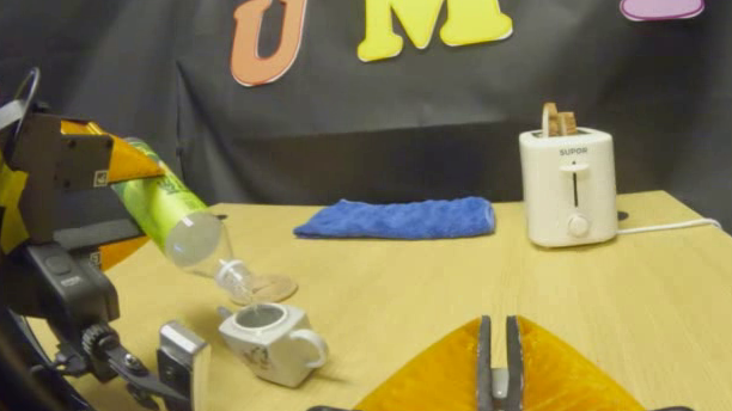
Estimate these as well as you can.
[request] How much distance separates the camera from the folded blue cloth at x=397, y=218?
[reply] roughly 27 inches
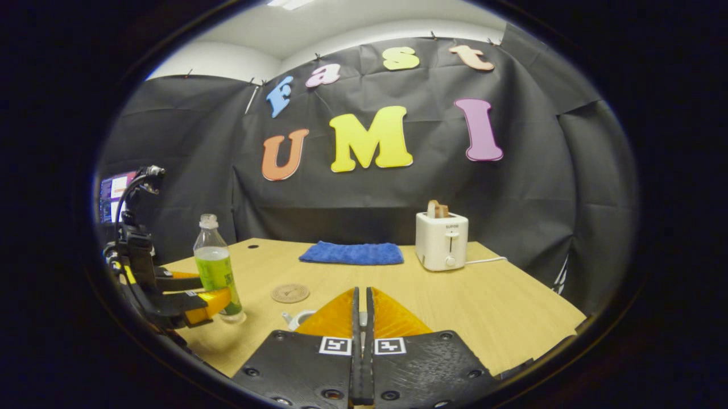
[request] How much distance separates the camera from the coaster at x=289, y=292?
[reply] roughly 14 inches
